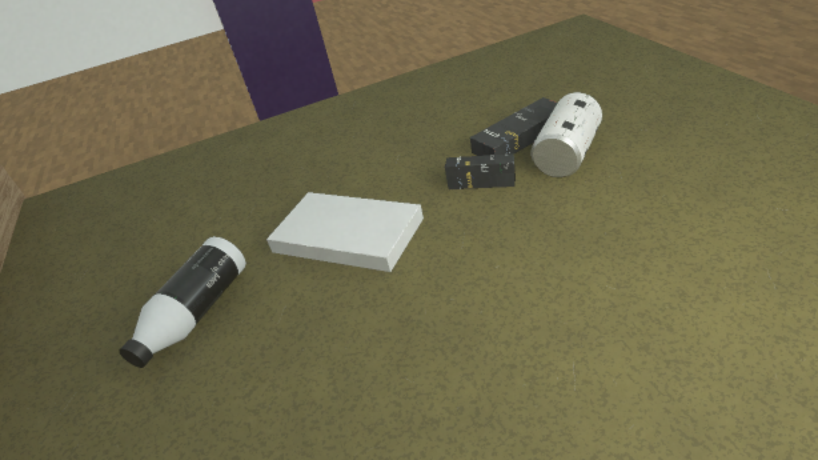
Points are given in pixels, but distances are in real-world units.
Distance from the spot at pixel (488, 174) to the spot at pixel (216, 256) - 35.3 cm
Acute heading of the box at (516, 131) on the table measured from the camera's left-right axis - 36 deg
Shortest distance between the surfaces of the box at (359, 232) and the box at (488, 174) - 6.7 cm
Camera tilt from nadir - 52 deg
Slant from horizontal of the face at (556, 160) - 90 deg
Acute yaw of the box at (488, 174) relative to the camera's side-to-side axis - 10 deg
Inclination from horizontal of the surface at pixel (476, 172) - 89 deg
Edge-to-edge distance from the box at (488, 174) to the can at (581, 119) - 2.2 cm
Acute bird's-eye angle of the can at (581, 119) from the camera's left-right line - 62 deg
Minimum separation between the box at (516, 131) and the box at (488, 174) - 3.2 cm
